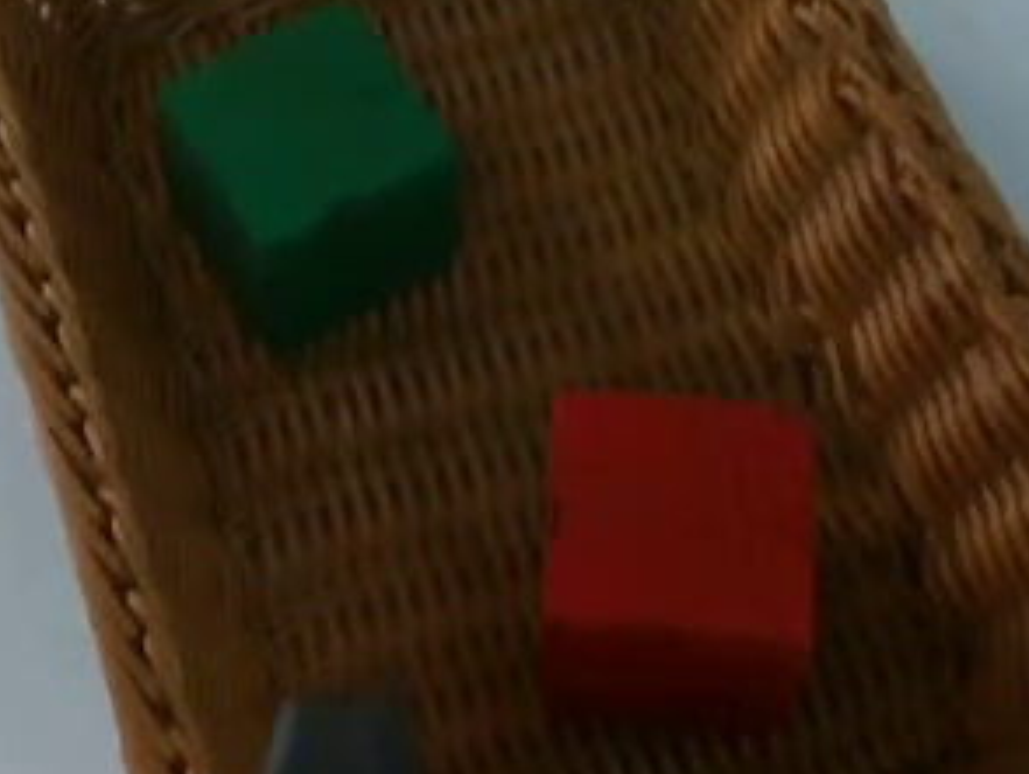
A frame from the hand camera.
Set the gripper width for the red cube at (673, 548): how wide is it? Answer in a sentence.
It measures about 49 millimetres.
Straight-line distance, the green cube at (313, 169) to the red cube at (673, 548)? Tell me briefly.
108 millimetres or so.
